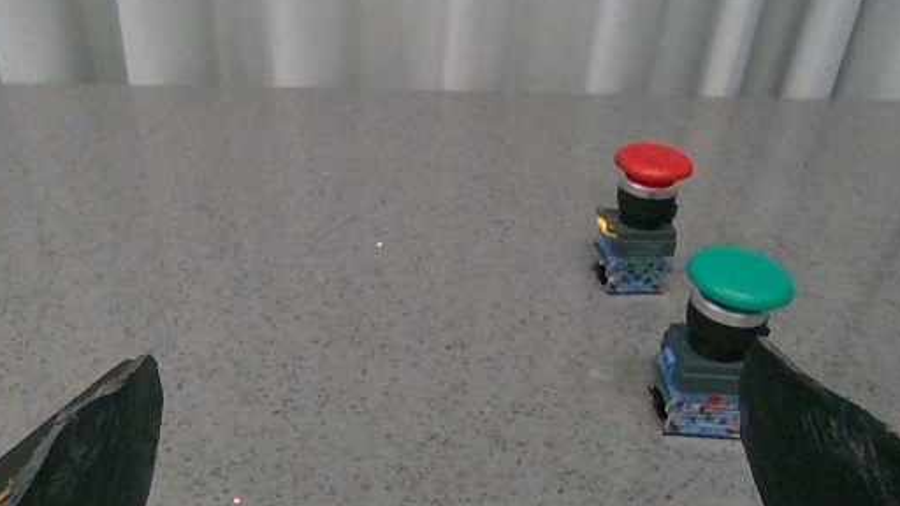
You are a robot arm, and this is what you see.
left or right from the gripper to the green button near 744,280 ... Right.
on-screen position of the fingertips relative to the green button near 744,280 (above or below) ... Below.
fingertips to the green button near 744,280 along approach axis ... 13.6 centimeters.
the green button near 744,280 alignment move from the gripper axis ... 12.9 centimeters right / 7.8 centimeters down.
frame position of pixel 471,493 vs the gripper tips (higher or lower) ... Lower.
